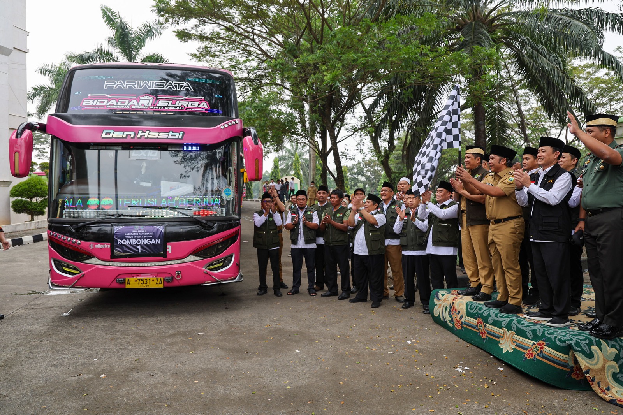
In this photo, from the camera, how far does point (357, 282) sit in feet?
23.7

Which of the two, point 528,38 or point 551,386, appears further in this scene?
point 528,38

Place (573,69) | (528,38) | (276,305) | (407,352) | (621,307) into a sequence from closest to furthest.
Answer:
(621,307), (407,352), (276,305), (528,38), (573,69)

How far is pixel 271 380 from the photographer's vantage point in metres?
4.14

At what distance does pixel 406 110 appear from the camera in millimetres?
14734

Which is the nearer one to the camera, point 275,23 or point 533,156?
point 533,156

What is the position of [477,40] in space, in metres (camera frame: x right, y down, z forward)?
(4.51, -4.54, 12.34)

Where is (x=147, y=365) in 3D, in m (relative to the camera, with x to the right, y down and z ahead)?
(-1.62, 1.56, 4.48)

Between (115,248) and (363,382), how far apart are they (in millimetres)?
3740

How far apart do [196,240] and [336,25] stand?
9370 millimetres

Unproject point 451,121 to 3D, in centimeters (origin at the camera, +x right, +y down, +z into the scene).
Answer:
(187, -115, 606)

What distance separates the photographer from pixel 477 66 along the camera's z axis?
37.8 feet

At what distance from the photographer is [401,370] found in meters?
4.36

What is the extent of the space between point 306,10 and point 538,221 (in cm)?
1142

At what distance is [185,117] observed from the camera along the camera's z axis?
650cm

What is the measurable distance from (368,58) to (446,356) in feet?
24.6

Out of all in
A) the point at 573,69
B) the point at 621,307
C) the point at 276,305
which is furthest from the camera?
the point at 573,69

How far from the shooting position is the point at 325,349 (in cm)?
495

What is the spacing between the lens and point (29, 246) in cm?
1311

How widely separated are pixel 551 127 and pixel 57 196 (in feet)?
75.3

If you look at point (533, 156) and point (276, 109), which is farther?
point (276, 109)

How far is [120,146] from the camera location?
6.25 m

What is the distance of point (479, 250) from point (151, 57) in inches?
754
